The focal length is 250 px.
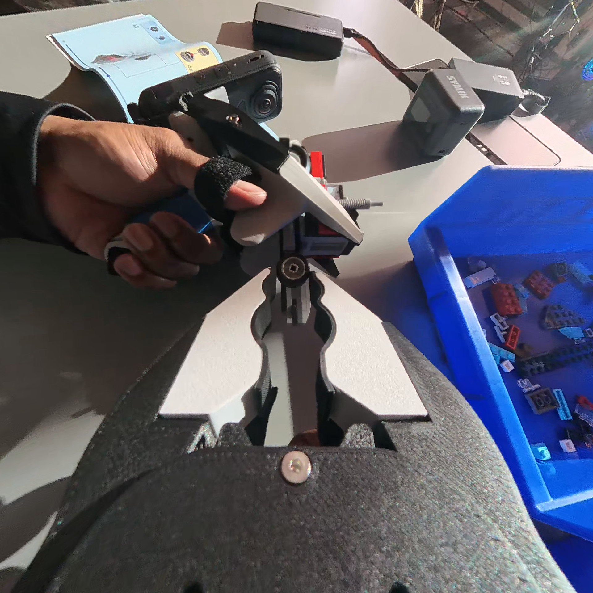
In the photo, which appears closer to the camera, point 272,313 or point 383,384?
point 383,384

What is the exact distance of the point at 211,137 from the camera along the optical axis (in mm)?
157

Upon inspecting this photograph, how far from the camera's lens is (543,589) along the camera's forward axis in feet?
0.13

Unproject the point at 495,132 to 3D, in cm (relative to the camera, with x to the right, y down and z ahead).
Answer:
(28.9, -23.8, 36.1)

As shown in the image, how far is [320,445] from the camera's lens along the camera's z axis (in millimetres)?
182

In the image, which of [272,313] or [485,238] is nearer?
[272,313]

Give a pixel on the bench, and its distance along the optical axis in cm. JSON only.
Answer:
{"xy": [80, 304], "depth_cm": 19.4}

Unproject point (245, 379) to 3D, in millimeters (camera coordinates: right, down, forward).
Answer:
(-15, 24, 72)

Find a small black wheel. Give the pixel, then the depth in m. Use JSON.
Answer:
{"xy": [292, 272], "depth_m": 0.146}

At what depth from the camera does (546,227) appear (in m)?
0.24

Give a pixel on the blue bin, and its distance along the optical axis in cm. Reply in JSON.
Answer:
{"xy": [465, 337], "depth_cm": 17.8}

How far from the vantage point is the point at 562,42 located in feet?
6.18

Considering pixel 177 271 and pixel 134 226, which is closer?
pixel 134 226

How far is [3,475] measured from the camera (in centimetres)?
15.2

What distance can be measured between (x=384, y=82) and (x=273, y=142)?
0.35m

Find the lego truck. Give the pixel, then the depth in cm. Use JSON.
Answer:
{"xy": [321, 237], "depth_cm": 16.4}

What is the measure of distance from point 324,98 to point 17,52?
355 mm

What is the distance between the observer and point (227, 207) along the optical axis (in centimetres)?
14.6

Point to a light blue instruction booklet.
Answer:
[128,54]

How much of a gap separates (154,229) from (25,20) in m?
0.40

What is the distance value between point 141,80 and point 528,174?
0.36 metres

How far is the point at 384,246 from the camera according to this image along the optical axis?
258 mm
